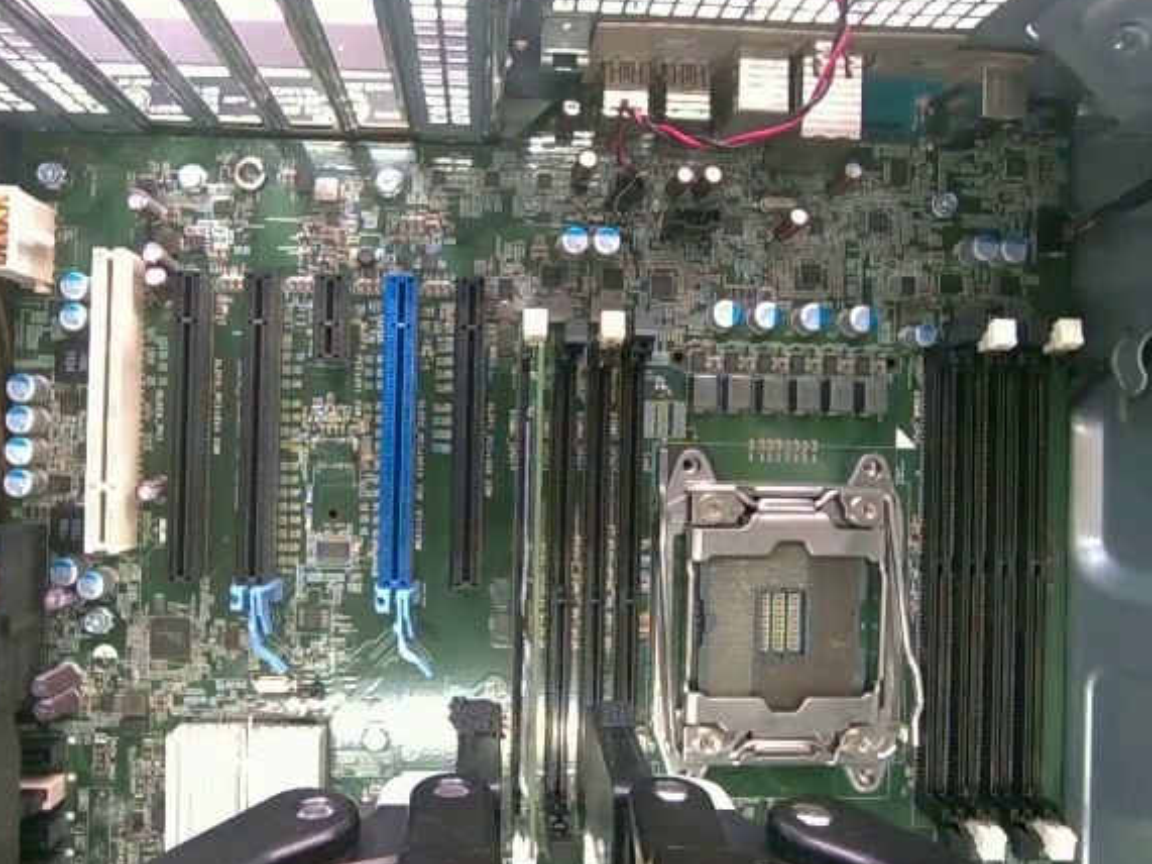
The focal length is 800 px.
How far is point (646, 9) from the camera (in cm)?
20.1
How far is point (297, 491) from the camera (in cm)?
23.6
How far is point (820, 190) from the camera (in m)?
0.243
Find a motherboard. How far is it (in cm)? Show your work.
Pixel: (543, 426)
Opposite edges: (41, 522), (1060, 509)
Apparent span = sqrt((1060 - 41)**2 + (522 - 509)**2) = 1019 px
True span ~ 30.8 cm
Distance = focal length * true span / apparent span = 800 * 30.8 / 1019 = 24.2 cm
